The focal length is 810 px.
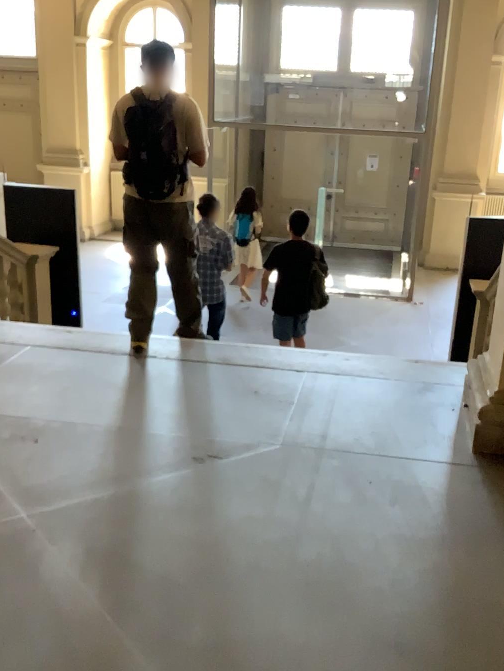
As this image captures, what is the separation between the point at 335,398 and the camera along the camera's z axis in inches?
161

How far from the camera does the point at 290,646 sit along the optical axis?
7.33ft

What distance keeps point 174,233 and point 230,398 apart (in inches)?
47.6

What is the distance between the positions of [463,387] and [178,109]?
217 centimetres

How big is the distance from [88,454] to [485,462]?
1684 millimetres

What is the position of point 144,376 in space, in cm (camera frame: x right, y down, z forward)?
(-57, 22, 431)

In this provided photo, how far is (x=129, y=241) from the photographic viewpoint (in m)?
4.79

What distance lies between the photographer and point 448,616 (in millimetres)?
2388

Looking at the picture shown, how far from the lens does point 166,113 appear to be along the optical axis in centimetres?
452

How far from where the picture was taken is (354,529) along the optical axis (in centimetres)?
286

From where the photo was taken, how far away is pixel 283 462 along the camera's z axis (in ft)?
11.1

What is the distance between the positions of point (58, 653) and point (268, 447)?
1511 millimetres

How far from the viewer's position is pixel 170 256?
15.8ft

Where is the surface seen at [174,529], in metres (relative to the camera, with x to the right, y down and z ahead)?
(-0.27, 0.69, 2.83)

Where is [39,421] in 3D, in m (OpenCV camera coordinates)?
(-0.96, 0.39, 3.67)

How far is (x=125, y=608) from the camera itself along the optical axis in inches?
93.7
